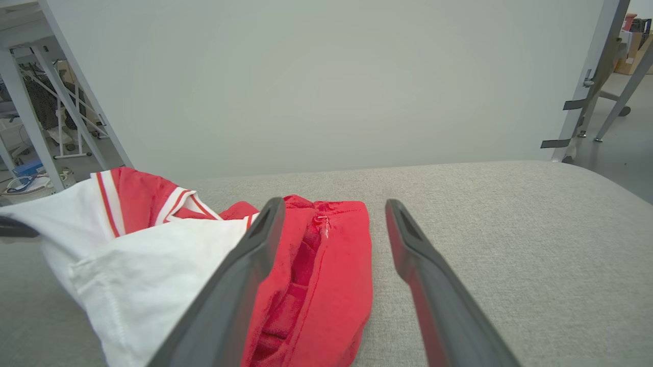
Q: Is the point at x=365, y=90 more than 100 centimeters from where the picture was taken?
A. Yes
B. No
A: B
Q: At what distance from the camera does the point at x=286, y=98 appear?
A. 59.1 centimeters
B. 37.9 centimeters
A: A
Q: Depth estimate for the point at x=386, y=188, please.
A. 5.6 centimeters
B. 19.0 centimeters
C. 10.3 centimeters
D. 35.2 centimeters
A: D
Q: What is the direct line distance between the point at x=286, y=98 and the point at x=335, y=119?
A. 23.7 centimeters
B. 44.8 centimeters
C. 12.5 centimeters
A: C
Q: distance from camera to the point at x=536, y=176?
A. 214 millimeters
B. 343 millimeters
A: B
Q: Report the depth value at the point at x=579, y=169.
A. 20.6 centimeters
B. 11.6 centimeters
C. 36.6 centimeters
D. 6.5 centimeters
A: C
